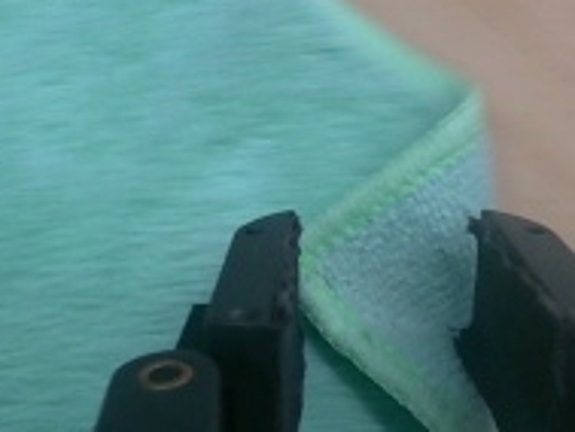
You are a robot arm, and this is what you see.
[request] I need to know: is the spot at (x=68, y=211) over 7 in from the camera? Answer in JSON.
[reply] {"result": false}
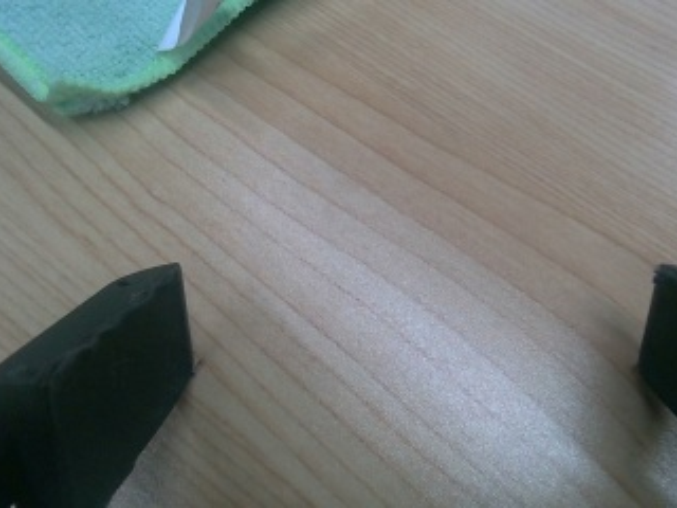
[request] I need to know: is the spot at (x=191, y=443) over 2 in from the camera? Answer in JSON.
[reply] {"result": true}
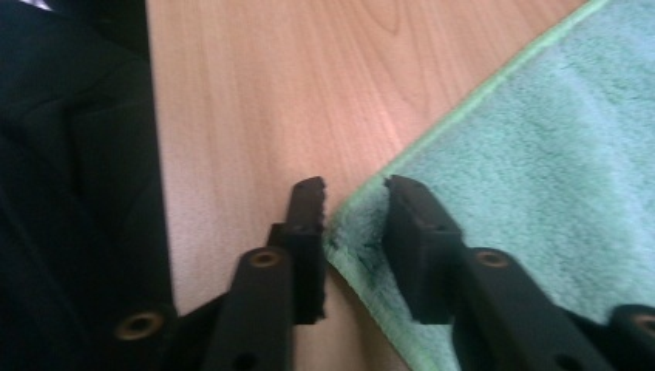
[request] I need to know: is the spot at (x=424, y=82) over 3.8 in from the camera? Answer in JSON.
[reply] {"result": true}
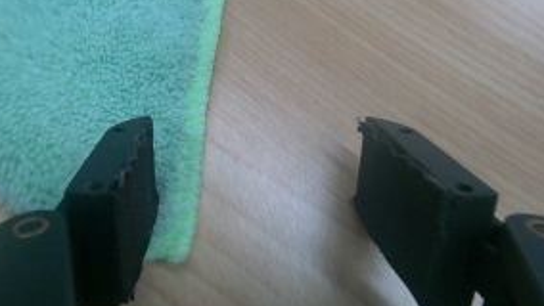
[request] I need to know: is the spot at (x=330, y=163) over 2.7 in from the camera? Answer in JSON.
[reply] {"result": true}
